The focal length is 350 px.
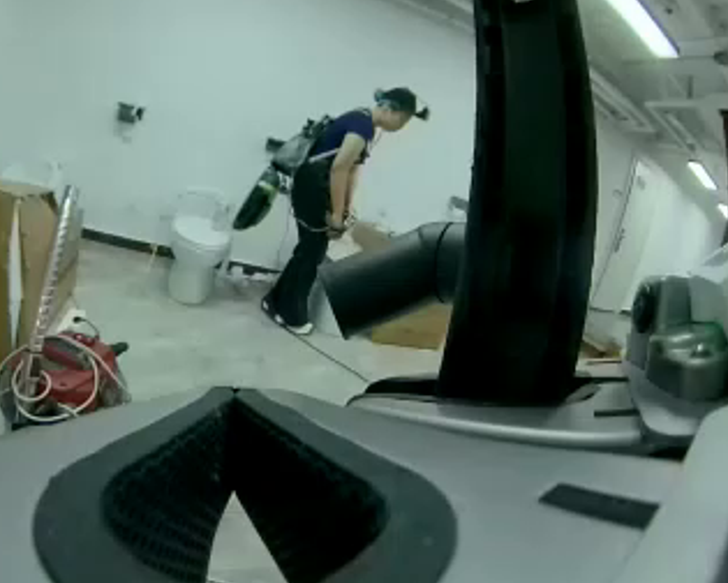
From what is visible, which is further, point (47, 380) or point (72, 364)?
point (72, 364)

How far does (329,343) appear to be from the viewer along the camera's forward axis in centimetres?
218.0

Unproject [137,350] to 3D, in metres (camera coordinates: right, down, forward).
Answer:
(-0.960, 0.305, 1.331)

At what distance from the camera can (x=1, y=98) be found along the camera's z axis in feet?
4.249

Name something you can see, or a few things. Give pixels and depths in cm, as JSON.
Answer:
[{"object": "nozzle", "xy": [394, 283], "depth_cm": 16.4}]

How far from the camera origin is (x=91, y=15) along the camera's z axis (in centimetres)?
138.7

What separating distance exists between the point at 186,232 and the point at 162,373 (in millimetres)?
855

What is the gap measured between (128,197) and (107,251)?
1.432ft

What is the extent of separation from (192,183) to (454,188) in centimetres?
227.7

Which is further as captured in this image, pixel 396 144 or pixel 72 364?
pixel 396 144

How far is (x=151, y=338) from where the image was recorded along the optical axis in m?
1.453

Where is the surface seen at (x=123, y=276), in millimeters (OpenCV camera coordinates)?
(-1467, -41, 1830)

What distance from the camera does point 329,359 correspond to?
6.602 ft

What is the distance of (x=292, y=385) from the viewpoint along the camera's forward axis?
1657 mm

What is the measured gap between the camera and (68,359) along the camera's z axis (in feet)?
1.923

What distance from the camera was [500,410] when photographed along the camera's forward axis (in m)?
0.121

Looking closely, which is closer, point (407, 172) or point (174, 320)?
point (174, 320)

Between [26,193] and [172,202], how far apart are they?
5.075 feet
